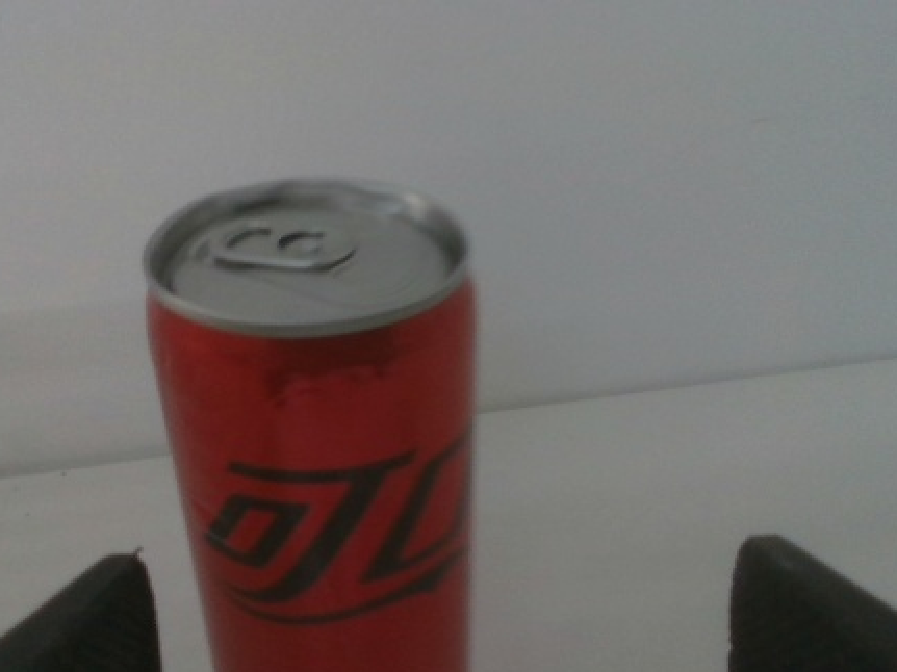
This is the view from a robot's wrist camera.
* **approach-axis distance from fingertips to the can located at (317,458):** 6.7cm
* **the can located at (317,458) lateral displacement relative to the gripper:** Left: 2.2cm
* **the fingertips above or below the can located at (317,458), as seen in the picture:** Below
